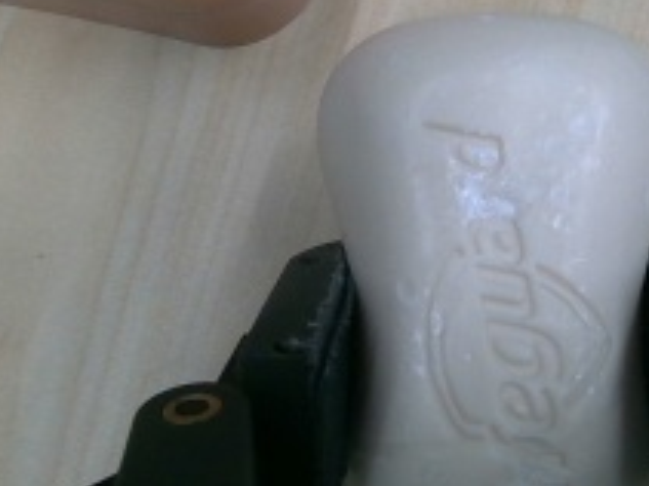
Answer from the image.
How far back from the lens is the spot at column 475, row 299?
0.070 meters
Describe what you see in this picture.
A pale, glossy soap bar with embossed lettering sits between dark gripper jaws above a light wood-grain surface, with part of a smooth brownish object at the top left.
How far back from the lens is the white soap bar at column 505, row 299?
0.070 meters
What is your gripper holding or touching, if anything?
It appears to be gripping a pale bar of soap.
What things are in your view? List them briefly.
Soap bar, black gripper jaws, wood-grain surface, part of a brownish object.
